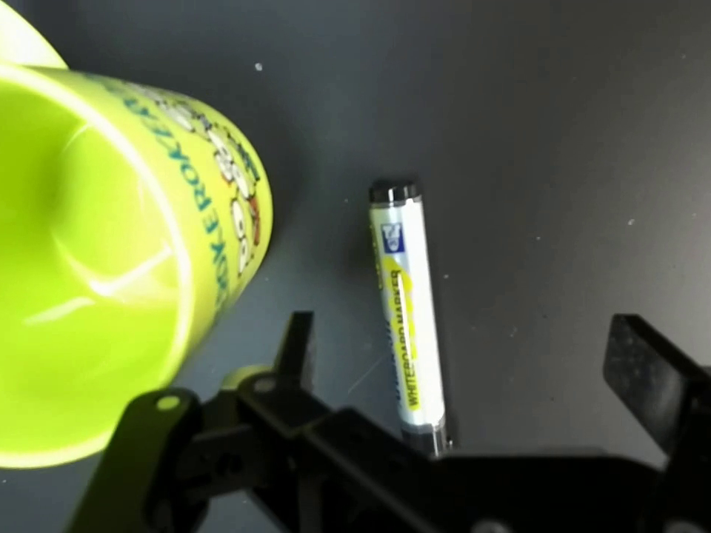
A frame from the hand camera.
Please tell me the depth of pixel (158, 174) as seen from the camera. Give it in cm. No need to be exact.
11 cm, roughly.
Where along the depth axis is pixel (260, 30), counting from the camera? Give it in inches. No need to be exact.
I'd estimate 7 in.
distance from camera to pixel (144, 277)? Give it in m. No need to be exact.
Approximately 0.20 m.
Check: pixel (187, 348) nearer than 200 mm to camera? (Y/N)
Y.
